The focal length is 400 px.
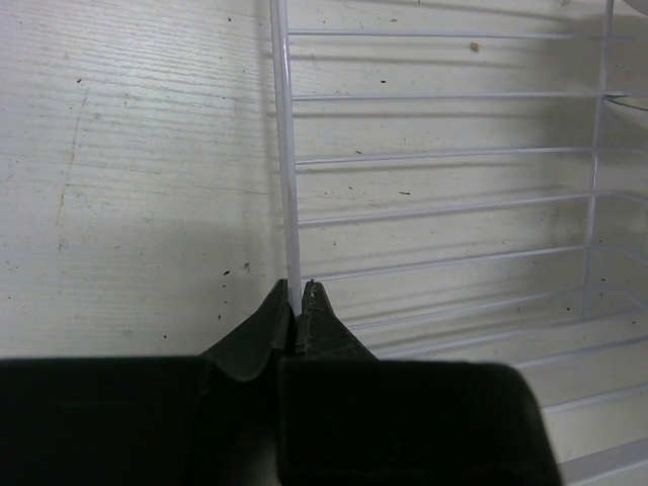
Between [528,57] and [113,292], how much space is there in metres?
0.278

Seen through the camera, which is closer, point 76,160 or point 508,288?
point 76,160

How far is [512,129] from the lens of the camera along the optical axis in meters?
0.253

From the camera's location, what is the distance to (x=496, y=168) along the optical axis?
256mm

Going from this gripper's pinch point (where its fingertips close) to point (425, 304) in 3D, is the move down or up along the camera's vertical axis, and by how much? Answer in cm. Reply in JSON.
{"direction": "down", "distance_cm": 2.1}

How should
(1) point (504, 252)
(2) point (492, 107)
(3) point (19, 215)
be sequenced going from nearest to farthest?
(3) point (19, 215), (2) point (492, 107), (1) point (504, 252)

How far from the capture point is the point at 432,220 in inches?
9.77

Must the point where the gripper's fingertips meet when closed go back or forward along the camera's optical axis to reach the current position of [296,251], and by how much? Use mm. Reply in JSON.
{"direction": "forward", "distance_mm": 71}

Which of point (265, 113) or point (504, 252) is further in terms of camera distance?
point (504, 252)

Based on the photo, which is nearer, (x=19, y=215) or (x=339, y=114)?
(x=19, y=215)

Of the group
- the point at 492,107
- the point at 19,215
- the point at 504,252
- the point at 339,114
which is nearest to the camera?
the point at 19,215

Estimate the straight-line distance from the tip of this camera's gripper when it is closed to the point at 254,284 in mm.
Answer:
77

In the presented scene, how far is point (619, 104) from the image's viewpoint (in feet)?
0.909

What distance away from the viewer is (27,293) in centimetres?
18.7

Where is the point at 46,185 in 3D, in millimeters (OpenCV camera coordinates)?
(-124, -28, 181)

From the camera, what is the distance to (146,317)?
0.206 m

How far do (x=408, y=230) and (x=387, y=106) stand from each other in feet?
0.242

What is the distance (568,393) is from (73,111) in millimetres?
389

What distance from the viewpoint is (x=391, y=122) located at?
0.227 m

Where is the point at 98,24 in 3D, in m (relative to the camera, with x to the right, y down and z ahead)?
(-0.097, -0.099, 0.175)

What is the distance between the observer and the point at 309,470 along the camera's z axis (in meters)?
0.029

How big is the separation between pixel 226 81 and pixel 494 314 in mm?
229

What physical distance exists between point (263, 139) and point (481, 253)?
161mm

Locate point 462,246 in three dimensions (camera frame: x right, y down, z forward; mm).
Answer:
(95, 0, 259)

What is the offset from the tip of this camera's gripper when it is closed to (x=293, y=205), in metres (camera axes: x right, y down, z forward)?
(-0.007, -0.039, 0.065)

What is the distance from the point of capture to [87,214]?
0.618 feet

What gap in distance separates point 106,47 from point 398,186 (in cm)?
16.4
